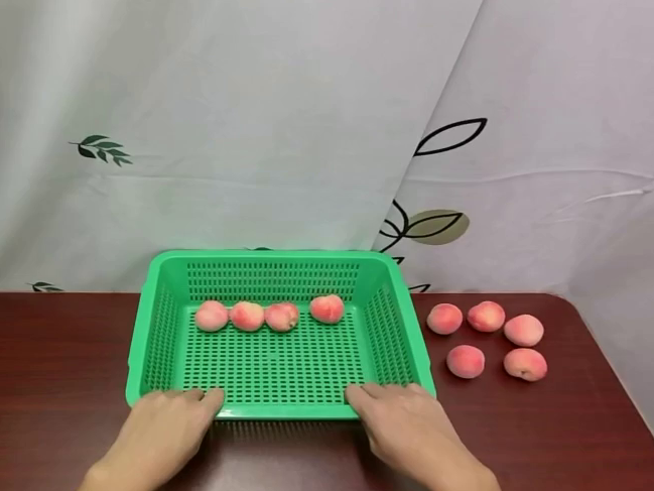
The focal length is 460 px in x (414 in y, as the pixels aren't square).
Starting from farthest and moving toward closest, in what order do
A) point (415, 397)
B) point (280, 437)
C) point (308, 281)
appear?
point (308, 281)
point (280, 437)
point (415, 397)

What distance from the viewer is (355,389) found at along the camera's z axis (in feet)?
1.689

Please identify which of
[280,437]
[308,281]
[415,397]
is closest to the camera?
[415,397]

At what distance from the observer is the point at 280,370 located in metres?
0.634

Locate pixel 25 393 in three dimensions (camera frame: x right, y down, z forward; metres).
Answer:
(-0.397, 0.215, 0.544)

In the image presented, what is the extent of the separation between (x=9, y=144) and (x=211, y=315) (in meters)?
0.342

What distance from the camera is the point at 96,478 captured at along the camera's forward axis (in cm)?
36.8

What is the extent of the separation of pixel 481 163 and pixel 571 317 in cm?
34.8

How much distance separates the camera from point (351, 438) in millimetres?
580

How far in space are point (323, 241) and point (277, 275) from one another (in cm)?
8.8

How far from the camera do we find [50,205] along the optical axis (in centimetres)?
54.3

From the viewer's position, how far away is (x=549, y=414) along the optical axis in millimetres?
645

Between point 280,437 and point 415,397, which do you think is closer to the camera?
point 415,397

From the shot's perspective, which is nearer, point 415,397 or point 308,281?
point 415,397

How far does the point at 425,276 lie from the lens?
747 mm

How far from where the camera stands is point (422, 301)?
2.483 feet

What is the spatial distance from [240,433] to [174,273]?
25.6 cm

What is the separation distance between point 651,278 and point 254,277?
50.3 centimetres

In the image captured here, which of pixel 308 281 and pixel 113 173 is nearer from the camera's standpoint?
pixel 113 173

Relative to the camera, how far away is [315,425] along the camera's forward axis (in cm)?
58.0

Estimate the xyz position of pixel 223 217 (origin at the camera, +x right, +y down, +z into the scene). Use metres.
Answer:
(-0.138, -0.042, 0.611)

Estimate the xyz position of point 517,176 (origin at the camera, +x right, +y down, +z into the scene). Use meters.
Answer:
(0.230, -0.092, 0.628)

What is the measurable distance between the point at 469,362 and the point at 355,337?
0.508 ft
